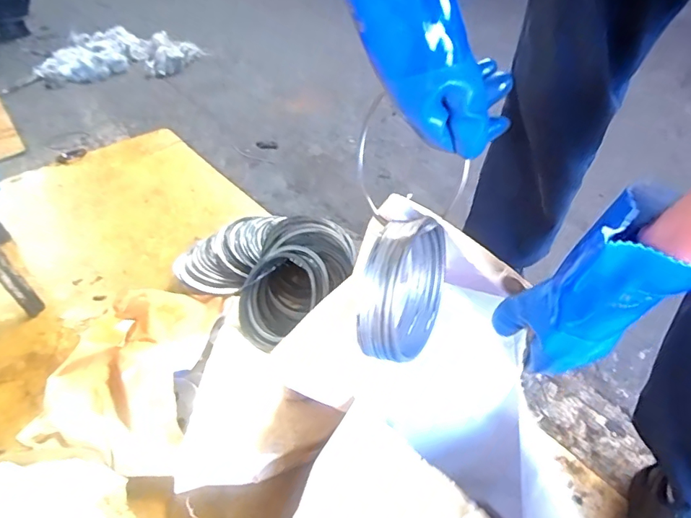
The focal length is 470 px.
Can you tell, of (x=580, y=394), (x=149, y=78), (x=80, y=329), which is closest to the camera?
(x=580, y=394)

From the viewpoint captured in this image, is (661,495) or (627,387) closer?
(661,495)

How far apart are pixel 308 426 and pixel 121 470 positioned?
0.918 ft

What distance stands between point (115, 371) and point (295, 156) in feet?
2.468

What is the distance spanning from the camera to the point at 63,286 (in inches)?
39.89

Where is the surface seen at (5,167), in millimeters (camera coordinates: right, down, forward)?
(-1017, -273, 1412)

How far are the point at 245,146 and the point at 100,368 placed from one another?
816 millimetres

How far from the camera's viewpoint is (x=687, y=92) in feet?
4.811

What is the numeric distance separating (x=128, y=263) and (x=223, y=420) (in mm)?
547

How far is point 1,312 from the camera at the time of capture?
983mm

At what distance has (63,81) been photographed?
6.177 feet

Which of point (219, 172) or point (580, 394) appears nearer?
point (580, 394)

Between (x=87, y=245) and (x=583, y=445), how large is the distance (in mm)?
1093

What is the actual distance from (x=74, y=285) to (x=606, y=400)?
1038mm

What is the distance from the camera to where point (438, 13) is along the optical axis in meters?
0.354

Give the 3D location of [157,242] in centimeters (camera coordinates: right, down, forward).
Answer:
(-44.2, -3.8, 111.3)

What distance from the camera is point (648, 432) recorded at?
0.553 meters

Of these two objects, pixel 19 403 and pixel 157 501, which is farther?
pixel 19 403

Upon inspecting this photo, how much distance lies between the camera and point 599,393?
2.388 feet

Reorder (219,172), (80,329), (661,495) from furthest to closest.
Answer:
(219,172), (80,329), (661,495)

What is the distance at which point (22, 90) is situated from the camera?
6.020ft

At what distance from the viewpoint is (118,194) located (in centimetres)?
127.9

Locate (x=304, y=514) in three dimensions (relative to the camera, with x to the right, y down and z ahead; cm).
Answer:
(-4.4, 27.5, 50.8)
